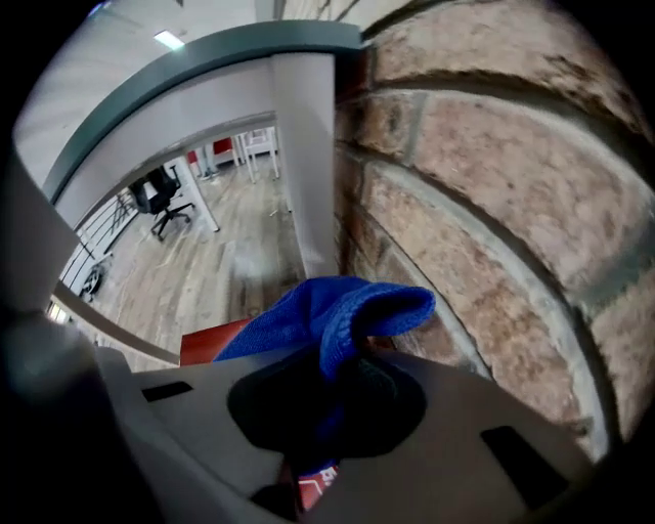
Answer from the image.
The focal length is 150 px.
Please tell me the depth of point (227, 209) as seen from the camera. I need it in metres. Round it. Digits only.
1.54
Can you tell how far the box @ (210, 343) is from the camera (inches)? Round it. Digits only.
5
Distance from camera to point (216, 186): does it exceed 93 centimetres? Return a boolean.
True
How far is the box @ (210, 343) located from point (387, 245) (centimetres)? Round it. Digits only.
20
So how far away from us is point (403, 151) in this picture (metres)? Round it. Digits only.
0.09
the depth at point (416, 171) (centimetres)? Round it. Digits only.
8
